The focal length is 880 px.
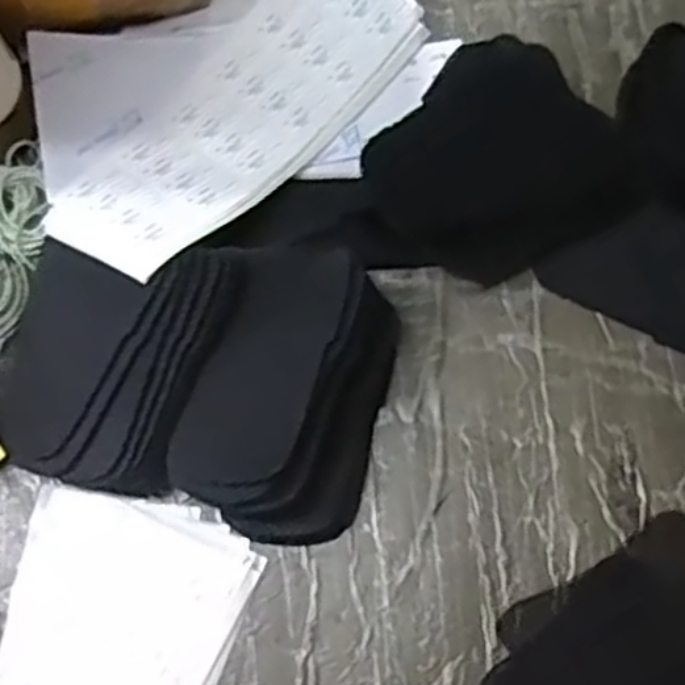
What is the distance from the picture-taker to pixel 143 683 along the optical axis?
471 millimetres

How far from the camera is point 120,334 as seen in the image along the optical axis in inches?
19.95

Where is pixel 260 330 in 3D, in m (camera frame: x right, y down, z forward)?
(-0.045, -0.005, 0.500)

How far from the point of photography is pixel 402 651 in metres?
0.469

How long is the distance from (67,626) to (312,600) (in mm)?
138

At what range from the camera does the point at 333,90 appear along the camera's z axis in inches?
23.12

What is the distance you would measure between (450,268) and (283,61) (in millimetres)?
185

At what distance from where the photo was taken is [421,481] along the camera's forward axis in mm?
501

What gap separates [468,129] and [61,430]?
0.300m

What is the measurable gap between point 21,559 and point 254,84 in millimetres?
331

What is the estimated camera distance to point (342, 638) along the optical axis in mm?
475

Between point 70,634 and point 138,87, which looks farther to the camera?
point 138,87

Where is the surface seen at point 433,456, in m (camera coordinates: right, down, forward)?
(0.054, 0.068, 0.505)

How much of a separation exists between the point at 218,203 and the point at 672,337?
288 mm

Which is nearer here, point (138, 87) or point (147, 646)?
point (147, 646)

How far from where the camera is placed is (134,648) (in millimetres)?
481

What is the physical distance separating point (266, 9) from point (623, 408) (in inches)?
13.94

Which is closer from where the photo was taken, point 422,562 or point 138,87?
point 422,562

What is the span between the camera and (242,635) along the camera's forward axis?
48.0 cm

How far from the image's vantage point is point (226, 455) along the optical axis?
0.475 m

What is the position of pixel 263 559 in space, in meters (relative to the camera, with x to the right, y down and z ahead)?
(-0.044, 0.124, 0.494)
